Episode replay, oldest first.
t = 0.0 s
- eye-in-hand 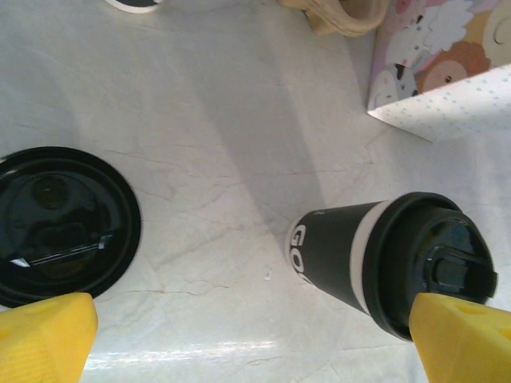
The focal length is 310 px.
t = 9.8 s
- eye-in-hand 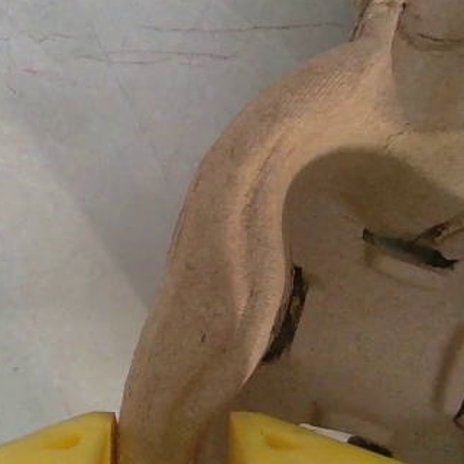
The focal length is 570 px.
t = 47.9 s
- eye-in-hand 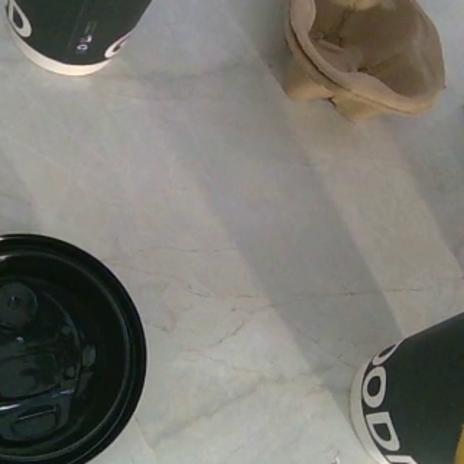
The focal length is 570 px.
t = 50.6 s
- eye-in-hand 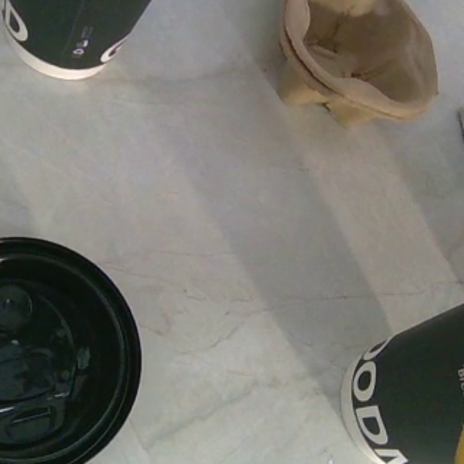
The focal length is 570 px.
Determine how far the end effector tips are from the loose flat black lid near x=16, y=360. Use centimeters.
14.2 cm in a straight line.
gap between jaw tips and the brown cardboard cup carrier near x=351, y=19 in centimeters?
Roughly 34.8 cm.
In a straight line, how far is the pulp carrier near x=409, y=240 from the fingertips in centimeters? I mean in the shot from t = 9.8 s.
7.3 cm away.
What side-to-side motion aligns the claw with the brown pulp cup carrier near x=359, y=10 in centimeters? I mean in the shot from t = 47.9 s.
Roughly 12.3 cm to the right.
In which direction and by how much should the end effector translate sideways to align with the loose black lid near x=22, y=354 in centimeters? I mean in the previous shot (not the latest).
That's 5.8 cm to the left.
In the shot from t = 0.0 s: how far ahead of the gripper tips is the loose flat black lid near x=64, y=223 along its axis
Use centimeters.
Close to 9.3 cm.
